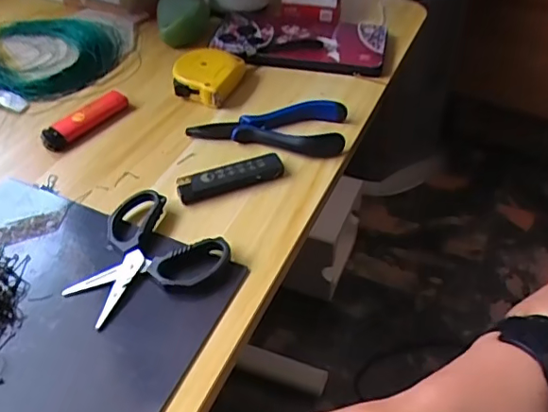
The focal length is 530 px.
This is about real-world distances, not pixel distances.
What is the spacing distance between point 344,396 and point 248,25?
84.7 centimetres

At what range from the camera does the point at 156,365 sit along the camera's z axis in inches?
11.38

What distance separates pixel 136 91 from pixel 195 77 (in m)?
0.055

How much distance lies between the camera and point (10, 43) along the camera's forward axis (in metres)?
0.525

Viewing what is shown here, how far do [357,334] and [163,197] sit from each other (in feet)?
3.109

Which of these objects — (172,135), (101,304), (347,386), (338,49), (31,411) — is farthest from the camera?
(347,386)

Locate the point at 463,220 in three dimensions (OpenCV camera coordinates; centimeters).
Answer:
(55.0, 4.3, 153.2)

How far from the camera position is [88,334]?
0.301 m

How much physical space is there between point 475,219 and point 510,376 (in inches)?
51.71

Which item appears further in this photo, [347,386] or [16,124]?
[347,386]

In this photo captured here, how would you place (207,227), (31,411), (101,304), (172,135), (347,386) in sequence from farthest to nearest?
(347,386)
(172,135)
(207,227)
(101,304)
(31,411)

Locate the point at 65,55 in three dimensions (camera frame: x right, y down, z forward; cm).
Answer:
(-19.8, -14.3, 50.3)

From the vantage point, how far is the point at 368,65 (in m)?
0.487

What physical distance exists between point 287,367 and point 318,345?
0.356 ft

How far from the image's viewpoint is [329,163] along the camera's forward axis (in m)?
0.406

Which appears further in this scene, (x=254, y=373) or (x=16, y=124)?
(x=254, y=373)

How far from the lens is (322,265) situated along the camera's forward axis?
1221mm

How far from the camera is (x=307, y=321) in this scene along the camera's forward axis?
1.246 m

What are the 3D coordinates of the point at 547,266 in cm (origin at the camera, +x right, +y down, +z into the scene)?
(70.6, 15.7, 136.2)

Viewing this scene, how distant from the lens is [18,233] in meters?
0.354

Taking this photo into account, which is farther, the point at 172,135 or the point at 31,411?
the point at 172,135

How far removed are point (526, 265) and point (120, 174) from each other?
122.7 centimetres

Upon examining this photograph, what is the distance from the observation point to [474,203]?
1575mm
